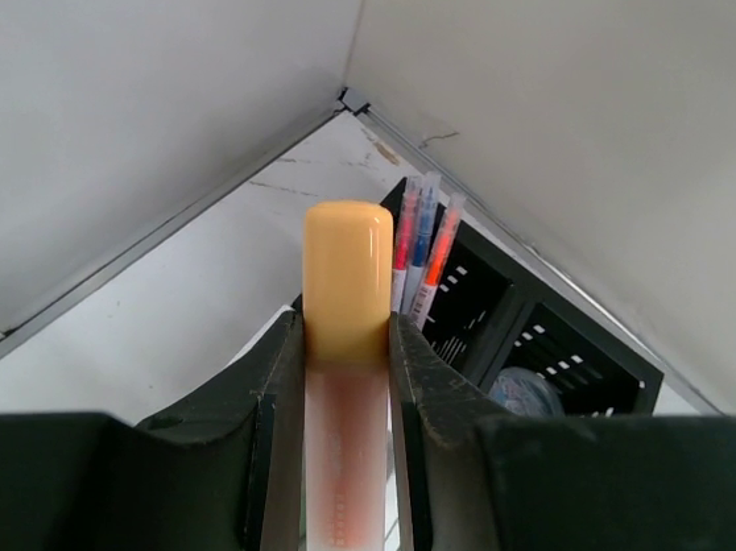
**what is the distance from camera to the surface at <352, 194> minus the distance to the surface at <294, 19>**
Around 60 mm deeper.

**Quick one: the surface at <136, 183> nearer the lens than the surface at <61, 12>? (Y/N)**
N.

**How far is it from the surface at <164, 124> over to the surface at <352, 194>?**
162 mm

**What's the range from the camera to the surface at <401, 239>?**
Roughly 291 mm from the viewpoint.

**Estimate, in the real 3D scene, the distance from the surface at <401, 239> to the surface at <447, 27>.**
The distance is about 222 mm.

